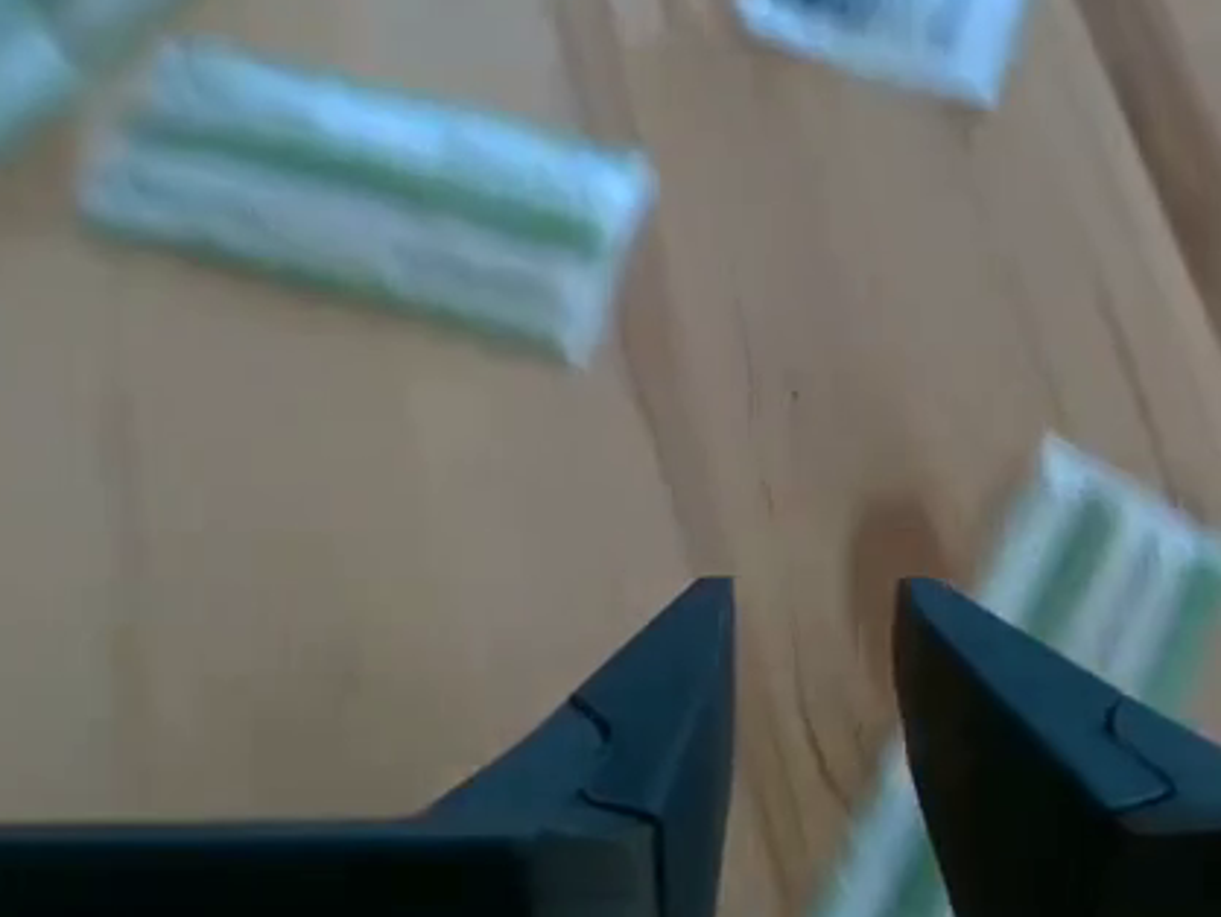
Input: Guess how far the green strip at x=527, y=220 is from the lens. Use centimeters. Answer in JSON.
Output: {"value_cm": 15.9}
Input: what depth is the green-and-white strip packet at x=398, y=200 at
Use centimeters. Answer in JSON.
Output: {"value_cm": 15.9}
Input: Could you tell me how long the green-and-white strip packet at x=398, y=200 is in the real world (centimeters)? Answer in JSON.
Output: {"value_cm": 8.9}
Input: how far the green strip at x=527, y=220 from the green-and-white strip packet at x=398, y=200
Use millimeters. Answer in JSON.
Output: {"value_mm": 22}
